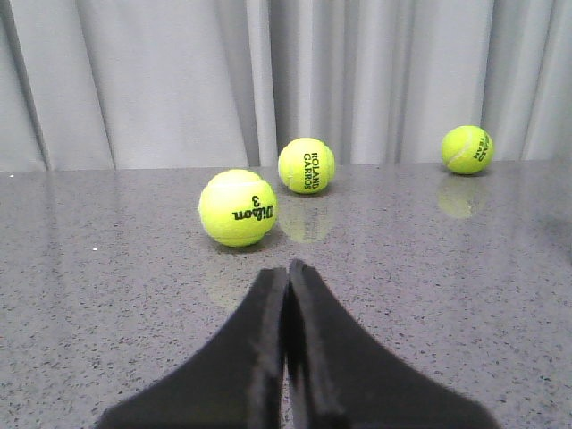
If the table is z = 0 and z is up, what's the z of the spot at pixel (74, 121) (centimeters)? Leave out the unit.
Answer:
7.4
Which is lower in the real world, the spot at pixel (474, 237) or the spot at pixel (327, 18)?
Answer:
spot at pixel (474, 237)
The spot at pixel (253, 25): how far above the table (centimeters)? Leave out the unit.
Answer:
19.6
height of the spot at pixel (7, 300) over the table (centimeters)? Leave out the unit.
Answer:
0.0
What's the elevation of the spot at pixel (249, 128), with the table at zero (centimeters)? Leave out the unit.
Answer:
5.5
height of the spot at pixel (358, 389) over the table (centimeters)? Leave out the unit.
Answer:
12.2
